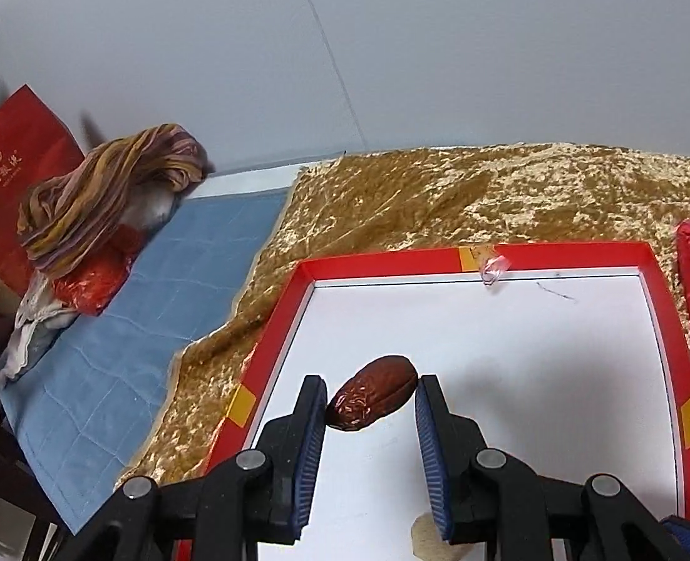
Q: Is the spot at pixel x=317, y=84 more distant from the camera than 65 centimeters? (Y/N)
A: N.
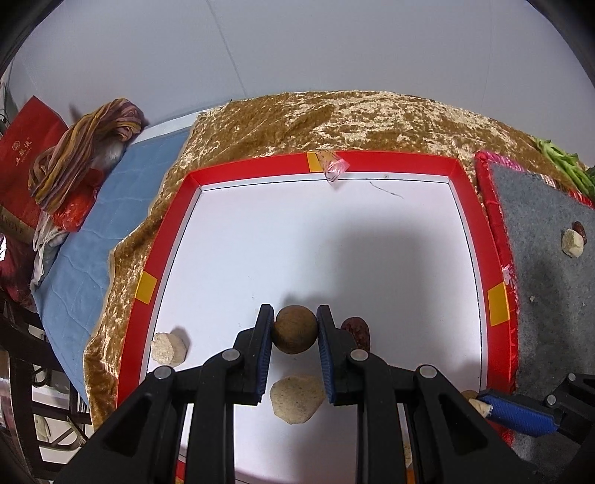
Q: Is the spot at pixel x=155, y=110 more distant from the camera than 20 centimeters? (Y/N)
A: Y.
